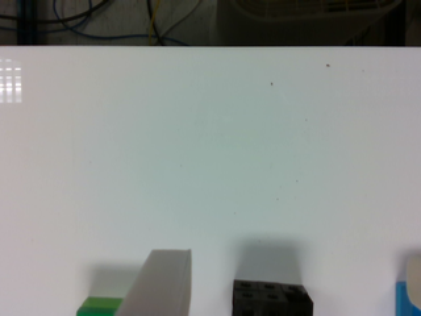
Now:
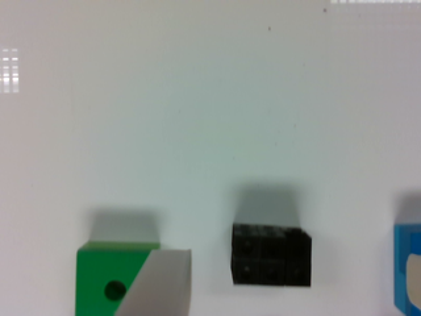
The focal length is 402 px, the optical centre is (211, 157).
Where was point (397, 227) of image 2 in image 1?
[399, 285]
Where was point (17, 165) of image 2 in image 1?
[18, 221]
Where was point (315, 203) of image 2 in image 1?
[316, 260]
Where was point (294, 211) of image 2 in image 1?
[295, 268]
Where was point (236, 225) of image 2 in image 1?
[237, 283]
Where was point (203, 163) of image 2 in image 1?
[204, 219]
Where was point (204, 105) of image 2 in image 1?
[206, 162]
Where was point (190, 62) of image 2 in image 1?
[191, 119]
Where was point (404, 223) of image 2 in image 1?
[406, 280]
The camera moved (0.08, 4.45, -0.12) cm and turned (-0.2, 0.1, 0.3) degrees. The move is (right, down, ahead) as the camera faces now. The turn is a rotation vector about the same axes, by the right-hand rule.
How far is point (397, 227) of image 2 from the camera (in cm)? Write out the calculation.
In image 1: (399, 285)
Lens distortion: small
With the camera's turn undone = (399, 285) rotated by (0.2, -0.1, -0.3) degrees = (399, 282)
Disparity in y = 282 - 227 = 55 px
Pixels from centre = 282 - 157 = 125 px
Depth = (focal length × move down - pixels from centre × move ahead) / disparity = (402 × 4.45 - 125 × (-0.12)) / 55 = (1788.9 - (-15)) / 55 = 1803.9 / 55 = 32.8 cm
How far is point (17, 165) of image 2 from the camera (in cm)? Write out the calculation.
In image 1: (18, 221)
Lens distortion: small
With the camera's turn undone = (18, 221) rotated by (0.2, -0.1, -0.3) degrees = (18, 221)
Disparity in y = 221 - 165 = 56 px
Pixels from centre = 221 - 157 = 64 px
Depth = (focal length × move down - pixels from centre × move ahead) / disparity = (402 × 4.45 - 64 × (-0.12)) / 56 = (1788.9 - (-7.68)) / 56 = 1796.58 / 56 = 32.1 cm
